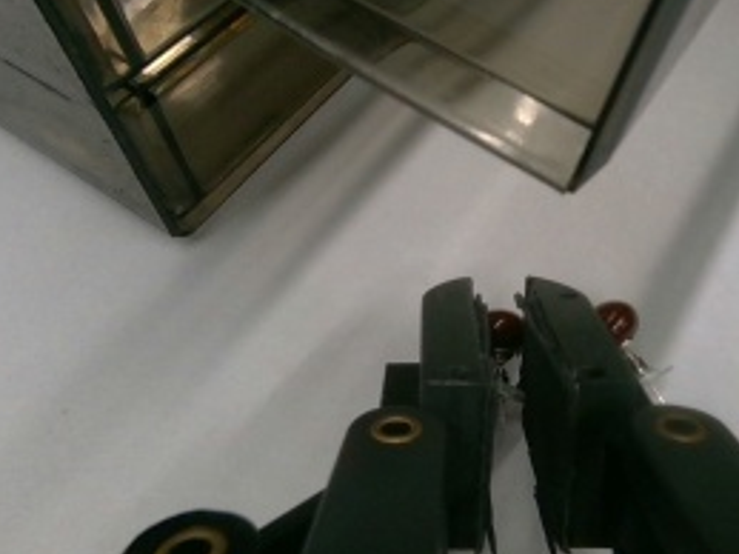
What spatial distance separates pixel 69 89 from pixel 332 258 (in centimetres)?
5.3

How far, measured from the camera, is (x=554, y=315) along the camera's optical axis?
0.084 m

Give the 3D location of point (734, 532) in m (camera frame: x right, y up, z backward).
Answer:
(0.031, -0.022, -0.049)

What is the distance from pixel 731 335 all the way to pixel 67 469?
0.407 ft

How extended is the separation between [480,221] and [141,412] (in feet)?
0.248

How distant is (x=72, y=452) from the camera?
0.364ft

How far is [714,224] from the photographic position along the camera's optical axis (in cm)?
12.7

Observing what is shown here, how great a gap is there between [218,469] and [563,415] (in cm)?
6.3

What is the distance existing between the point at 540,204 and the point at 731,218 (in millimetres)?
42

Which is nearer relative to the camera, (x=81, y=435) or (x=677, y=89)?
(x=81, y=435)

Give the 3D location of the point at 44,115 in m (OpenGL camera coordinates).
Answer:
(-0.059, 0.029, -0.120)

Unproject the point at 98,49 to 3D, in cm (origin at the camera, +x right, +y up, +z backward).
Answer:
(-3.8, 3.2, -9.3)

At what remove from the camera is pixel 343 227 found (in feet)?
0.433

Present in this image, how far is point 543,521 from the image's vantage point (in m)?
0.096

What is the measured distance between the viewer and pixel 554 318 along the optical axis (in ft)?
0.274

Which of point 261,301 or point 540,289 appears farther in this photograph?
point 261,301

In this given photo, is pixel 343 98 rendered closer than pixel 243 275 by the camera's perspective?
No

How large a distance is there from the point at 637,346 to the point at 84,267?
110 millimetres

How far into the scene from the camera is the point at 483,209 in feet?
0.434

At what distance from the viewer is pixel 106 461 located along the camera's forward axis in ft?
0.361

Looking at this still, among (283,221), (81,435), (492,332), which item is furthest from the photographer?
(283,221)

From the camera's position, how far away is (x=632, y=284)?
0.121 m

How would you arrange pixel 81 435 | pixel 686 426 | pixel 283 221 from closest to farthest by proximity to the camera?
pixel 686 426
pixel 81 435
pixel 283 221
